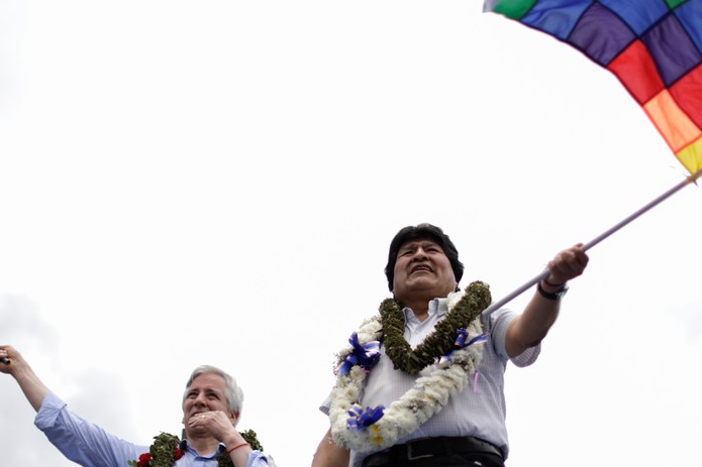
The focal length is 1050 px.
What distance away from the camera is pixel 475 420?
356 cm

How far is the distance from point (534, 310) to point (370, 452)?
74cm

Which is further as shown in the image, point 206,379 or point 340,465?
point 206,379

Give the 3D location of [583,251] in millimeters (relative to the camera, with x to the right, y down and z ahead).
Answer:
(742, 58, 3361)

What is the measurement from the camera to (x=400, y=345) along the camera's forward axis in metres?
3.83

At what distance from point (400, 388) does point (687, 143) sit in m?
1.35

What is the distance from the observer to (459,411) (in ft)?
11.7

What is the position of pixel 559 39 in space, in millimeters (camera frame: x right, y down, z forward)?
(762, -710, 3826)

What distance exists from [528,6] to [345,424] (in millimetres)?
1627

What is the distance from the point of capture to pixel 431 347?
12.3 ft

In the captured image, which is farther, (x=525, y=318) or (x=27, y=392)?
(x=27, y=392)

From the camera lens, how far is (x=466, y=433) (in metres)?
3.53

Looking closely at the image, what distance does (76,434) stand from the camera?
15.7ft

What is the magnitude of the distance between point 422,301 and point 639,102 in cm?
112

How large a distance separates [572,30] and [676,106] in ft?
1.53

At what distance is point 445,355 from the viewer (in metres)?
3.72

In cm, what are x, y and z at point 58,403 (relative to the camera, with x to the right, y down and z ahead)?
(-133, 78, 480)

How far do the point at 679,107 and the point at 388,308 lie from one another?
1325 mm

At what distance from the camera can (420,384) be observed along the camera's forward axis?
3.60 meters

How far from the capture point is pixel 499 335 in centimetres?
384

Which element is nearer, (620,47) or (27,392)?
(620,47)
